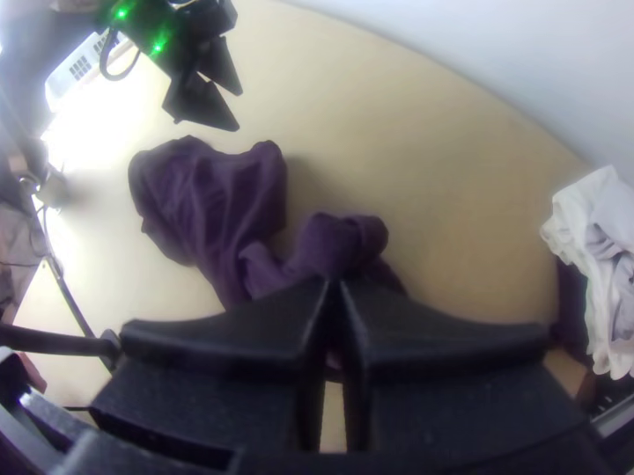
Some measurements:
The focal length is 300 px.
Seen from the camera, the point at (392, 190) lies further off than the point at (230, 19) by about 7 inches.
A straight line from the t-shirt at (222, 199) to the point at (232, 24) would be 8 inches long.
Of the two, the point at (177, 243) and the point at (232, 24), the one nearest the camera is the point at (232, 24).
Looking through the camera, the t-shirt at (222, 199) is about 14 inches away.
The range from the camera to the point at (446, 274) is 14 inches.
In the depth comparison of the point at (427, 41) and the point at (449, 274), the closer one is the point at (449, 274).
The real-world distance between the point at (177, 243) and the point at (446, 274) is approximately 14 inches.
